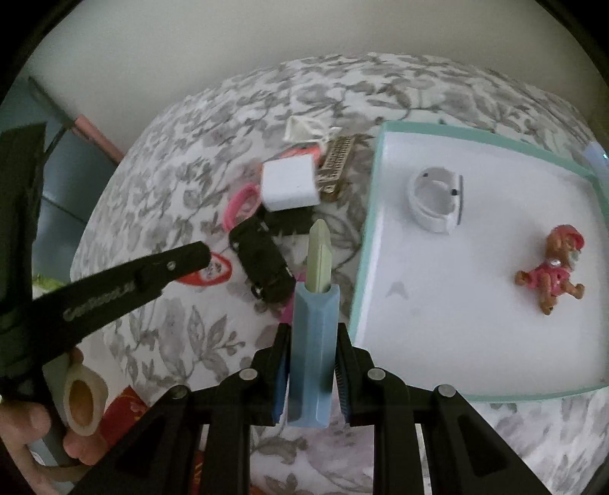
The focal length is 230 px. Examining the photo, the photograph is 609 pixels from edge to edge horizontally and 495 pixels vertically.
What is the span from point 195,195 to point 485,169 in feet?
1.171

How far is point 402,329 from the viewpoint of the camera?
0.515 feet

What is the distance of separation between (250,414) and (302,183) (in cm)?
15.1

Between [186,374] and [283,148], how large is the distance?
28.4cm

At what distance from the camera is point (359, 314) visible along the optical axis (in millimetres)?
162

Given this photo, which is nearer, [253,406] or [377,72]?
[253,406]

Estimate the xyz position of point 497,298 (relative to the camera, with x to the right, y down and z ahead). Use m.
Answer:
(0.145, 0.023, 0.136)

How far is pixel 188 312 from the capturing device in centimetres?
22.6

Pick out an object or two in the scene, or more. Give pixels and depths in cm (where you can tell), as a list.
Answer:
- pup figurine (552, 276)
- white ring-shaped holder (436, 201)
- blue-and-green stick toy (314, 335): 9.8 cm
- teal-rimmed tray (380, 175)

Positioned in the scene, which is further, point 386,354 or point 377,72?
point 377,72

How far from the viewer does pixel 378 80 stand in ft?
0.869

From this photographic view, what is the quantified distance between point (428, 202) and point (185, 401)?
0.213 m

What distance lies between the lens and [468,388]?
124 millimetres

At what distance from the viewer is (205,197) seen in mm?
281

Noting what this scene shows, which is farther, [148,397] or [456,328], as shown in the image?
[148,397]

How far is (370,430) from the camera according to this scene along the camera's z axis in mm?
138

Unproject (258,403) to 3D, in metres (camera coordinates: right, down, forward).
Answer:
(-0.017, 0.046, 0.069)

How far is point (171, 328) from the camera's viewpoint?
0.228 meters
